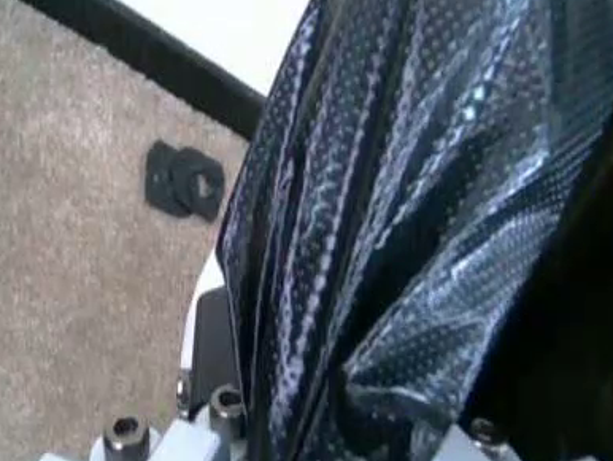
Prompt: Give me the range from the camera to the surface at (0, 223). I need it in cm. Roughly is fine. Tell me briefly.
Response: Approximately 40 cm.

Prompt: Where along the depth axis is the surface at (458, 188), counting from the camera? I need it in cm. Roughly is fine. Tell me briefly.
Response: Close to 8 cm.

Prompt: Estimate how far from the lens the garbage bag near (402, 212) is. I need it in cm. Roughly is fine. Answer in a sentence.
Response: It's about 8 cm away.

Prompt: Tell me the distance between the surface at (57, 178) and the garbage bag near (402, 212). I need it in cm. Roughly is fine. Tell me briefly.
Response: Somewhere around 44 cm.

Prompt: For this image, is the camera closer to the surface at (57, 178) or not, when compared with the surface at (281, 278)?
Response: No

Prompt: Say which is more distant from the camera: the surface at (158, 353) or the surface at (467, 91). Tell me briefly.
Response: Looks like the surface at (158, 353).

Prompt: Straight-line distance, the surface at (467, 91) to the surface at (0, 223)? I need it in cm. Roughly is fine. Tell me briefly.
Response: 42 cm

